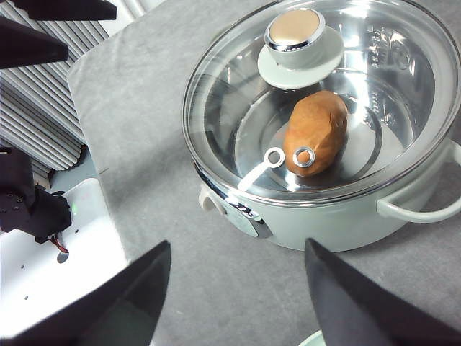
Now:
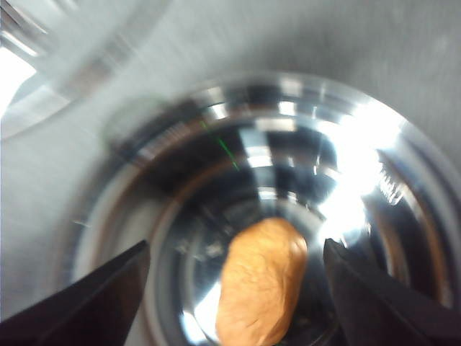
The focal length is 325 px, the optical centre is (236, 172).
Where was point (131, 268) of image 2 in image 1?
on the gripper
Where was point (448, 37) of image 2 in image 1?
out of view
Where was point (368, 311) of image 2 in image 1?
on the gripper
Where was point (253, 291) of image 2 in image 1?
[310, 121]
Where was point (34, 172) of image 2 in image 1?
[147, 113]
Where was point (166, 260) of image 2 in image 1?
[247, 141]
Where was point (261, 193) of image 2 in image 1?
hidden
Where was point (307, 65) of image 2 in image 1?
hidden
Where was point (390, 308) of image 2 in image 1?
on the gripper
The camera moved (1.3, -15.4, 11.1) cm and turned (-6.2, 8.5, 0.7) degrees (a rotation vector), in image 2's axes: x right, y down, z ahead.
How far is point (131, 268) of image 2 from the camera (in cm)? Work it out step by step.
Match in image 1: it moves with the camera, so can't triangulate
Estimated depth: about 10.4 cm
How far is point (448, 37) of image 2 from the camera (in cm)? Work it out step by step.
Match in image 1: out of view, so can't triangulate
Estimated depth: about 35.5 cm
